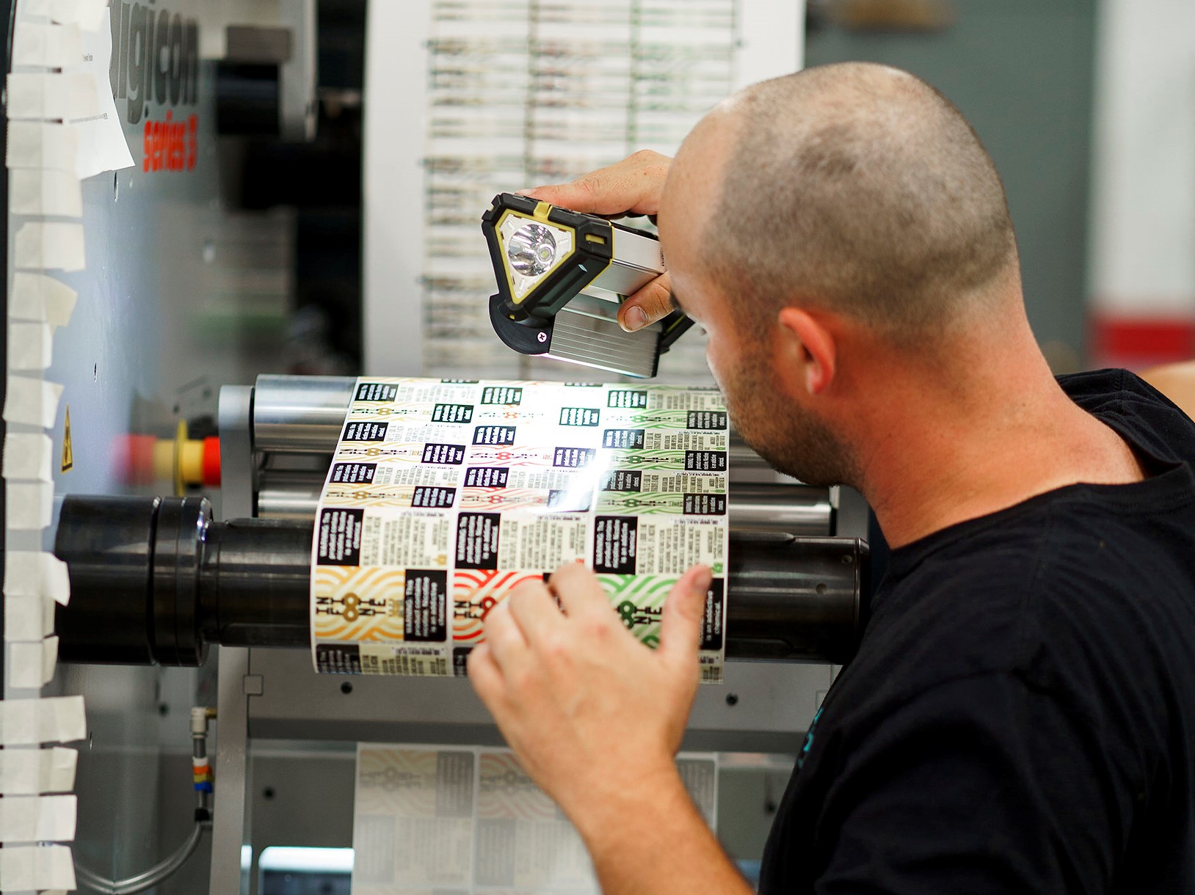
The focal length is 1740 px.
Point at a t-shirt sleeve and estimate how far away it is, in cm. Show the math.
Location: (972, 797)
Opposite edges: (821, 816), (1108, 780)
Span in pixels = √((1108 − 821)² + (816 − 780)²) = 289 px
Real span ≈ 16.7 cm
Distance from the camera = focal length × real span / span in pixels = 1740 × 16.7 / 289 = 100.5 cm
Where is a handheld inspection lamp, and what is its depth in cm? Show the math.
Location: (572, 286)
Opposite edges: (484, 214), (658, 355)
Span in pixels = √((658 − 484)² + (355 − 214)²) = 224 px
Real span ≈ 16.9 cm
Distance from the camera = focal length × real span / span in pixels = 1740 × 16.9 / 224 = 131.3 cm
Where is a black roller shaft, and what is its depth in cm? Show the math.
Location: (264, 585)
Opposite edges: (73, 579), (862, 598)
Span in pixels = √((862 − 73)² + (598 − 579)²) = 789 px
Real span ≈ 54.9 cm
Distance from the camera = focal length × real span / span in pixels = 1740 × 54.9 / 789 = 121.1 cm
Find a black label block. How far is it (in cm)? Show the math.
Location: (426, 605)
Opposite edges: (423, 642), (428, 569)
Span in pixels = √((428 − 423)² + (642 − 569)²) = 73 px
Real span ≈ 5.0 cm
Distance from the camera = focal length × real span / span in pixels = 1740 × 5.0 / 73 = 119.2 cm
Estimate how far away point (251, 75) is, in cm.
178.6
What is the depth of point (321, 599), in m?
1.20
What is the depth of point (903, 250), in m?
1.08
